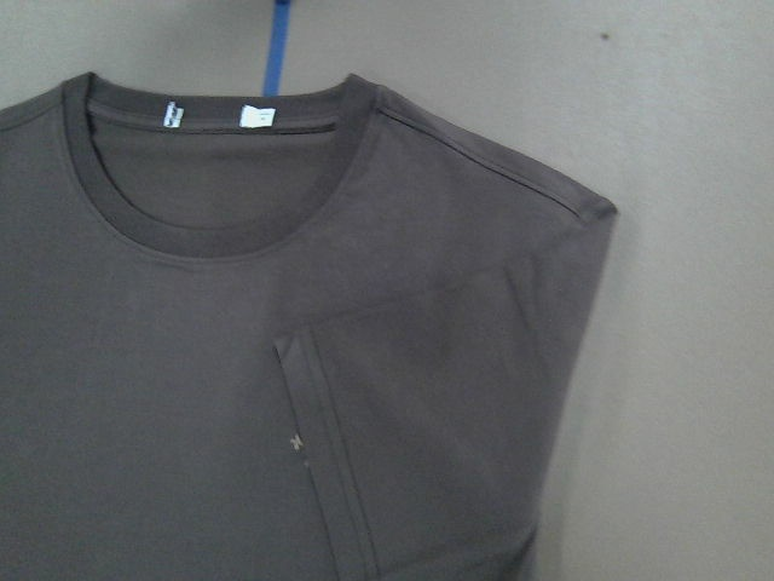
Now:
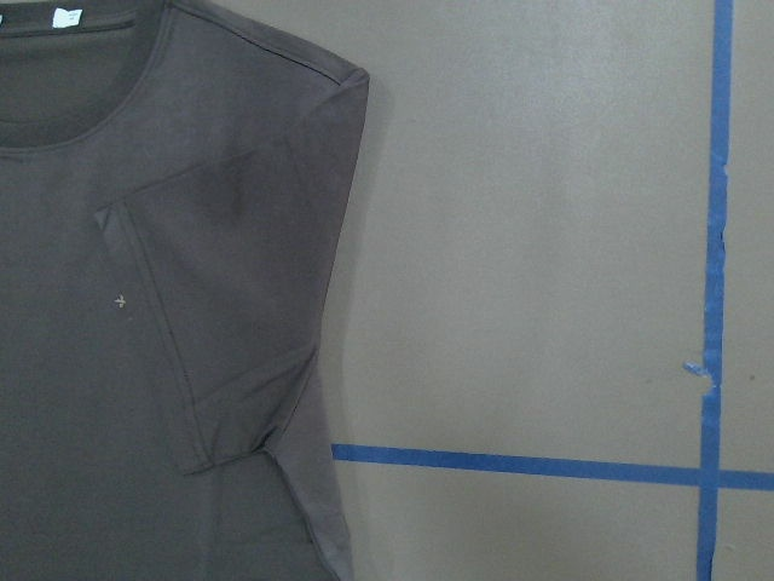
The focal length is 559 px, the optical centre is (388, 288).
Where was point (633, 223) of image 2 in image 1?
out of view
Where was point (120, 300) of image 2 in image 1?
[295, 441]
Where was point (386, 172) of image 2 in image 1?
[628, 322]
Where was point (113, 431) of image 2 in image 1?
out of view
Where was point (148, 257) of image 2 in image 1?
[334, 396]
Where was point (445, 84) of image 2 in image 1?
[705, 224]
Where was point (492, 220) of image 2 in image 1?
[762, 393]
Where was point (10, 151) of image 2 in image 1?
[180, 259]
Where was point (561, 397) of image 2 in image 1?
out of view
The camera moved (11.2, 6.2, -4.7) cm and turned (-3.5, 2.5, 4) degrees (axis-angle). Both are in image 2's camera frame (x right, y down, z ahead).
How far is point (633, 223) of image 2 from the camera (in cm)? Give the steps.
Same point in image 1: out of view, so can't triangulate
Estimated depth ≈ 32.1 cm
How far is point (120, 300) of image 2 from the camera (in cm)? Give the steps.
Same point in image 1: (295, 441)
Lens distortion: small
With the camera's turn undone = (295, 441) rotated by (3.5, -2.5, -4) degrees = (281, 413)
Shift in x = 281 − 120 = 161 px
Pixels from centre = 281 − 388 = -107 px
Depth = (focal length × move right − pixels from centre × move ahead) ÷ shift = (559 × 11.2 − (-107) × (-4.7)) ÷ 161 = (6260.8 − 502.9) ÷ 161 = 5757.9 ÷ 161 = 35.8 cm
